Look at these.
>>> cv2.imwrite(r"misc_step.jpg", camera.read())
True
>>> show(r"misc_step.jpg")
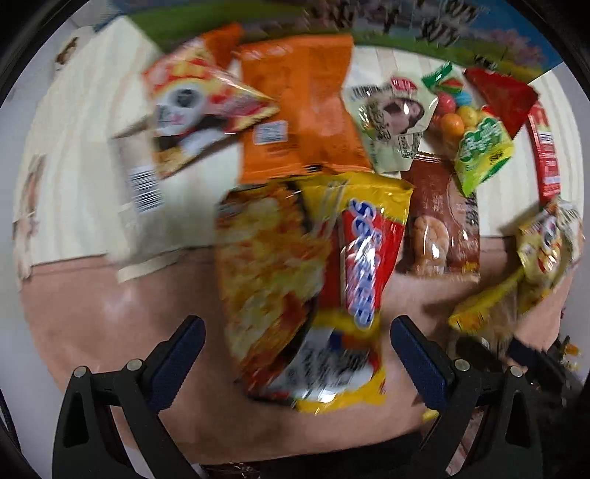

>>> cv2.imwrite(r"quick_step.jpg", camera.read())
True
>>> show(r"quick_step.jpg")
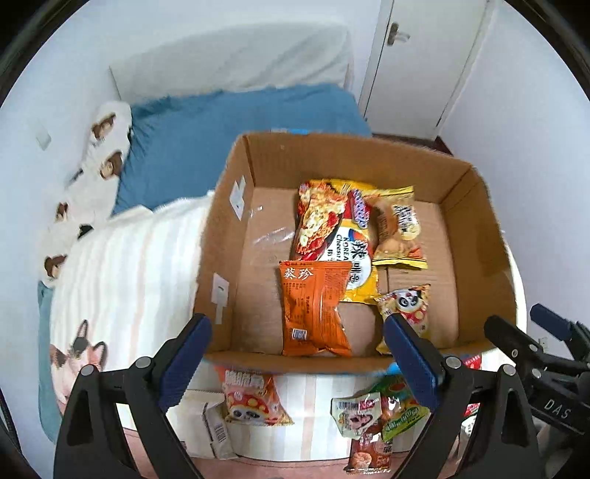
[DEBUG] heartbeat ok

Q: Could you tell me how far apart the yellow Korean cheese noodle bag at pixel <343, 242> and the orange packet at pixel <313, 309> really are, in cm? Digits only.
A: 7.1
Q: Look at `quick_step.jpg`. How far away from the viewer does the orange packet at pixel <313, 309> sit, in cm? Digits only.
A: 19.5
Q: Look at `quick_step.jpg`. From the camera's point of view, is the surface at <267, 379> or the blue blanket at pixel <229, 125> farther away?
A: blue blanket at pixel <229, 125>
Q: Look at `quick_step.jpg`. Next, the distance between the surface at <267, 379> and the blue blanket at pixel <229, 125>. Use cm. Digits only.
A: 84.2
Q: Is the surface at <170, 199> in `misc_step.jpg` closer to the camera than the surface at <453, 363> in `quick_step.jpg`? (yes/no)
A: No.
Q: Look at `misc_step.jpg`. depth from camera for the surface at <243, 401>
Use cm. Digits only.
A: 22.6
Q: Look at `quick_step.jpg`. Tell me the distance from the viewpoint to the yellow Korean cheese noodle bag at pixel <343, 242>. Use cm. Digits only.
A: 21.9
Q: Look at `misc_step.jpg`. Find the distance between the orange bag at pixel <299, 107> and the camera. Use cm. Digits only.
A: 17.2
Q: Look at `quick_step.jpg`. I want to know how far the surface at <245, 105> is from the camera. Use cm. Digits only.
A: 78.7
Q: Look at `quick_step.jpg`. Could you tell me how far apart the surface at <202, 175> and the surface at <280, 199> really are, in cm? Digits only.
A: 49.4
